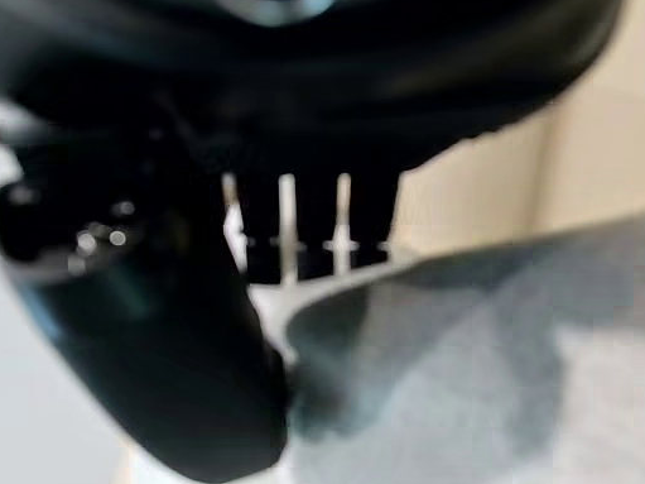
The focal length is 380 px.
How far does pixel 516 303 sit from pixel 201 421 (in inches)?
2.97

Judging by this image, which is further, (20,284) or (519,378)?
(519,378)

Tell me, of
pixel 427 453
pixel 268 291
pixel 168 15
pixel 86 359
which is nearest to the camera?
pixel 168 15

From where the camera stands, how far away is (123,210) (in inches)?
2.48

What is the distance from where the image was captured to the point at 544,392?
77 mm

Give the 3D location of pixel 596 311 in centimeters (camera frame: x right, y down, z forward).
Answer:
(5.4, 1.4, 7.7)

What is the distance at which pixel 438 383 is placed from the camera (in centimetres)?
9.1

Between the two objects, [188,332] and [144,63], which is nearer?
[144,63]

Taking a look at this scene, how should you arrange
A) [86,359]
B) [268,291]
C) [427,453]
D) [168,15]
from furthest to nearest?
[268,291] → [427,453] → [86,359] → [168,15]

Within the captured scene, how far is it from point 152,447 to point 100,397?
0.019 meters

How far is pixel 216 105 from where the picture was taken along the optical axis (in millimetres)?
56

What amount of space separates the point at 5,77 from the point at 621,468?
111 millimetres

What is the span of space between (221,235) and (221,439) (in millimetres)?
49

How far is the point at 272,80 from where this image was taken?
52 millimetres

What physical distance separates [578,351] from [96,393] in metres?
0.094

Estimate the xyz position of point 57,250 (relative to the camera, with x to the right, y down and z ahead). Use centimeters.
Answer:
(-4.3, 0.1, 6.1)

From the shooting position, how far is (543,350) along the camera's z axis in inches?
3.15

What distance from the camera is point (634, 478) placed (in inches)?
2.48

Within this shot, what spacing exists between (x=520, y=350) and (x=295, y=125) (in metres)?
0.067

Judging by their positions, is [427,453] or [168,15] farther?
[427,453]

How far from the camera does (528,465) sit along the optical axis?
2.94 inches

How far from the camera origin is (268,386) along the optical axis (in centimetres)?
8.8

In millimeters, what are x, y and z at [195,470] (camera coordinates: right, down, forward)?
(-31, 55, 90)
